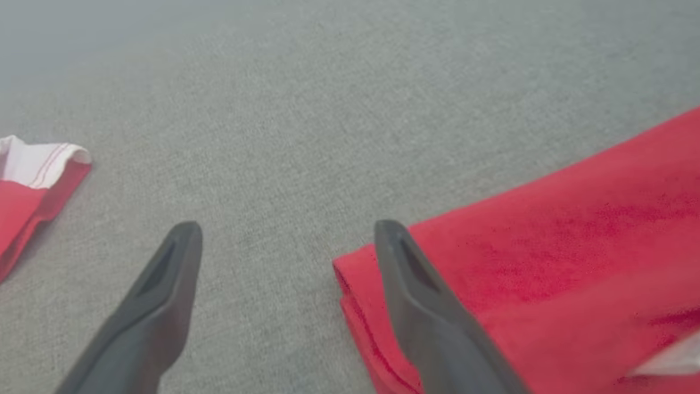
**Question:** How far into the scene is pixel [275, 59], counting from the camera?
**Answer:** 10.8 in

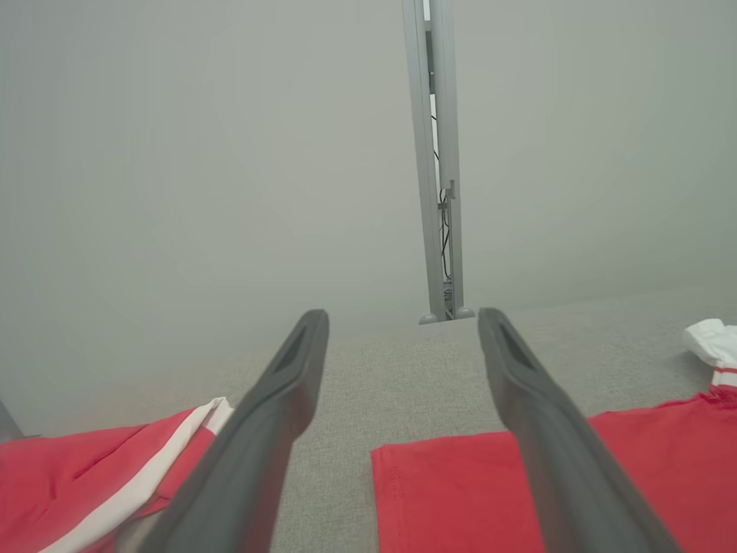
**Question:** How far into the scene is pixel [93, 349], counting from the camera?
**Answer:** 30.7 in

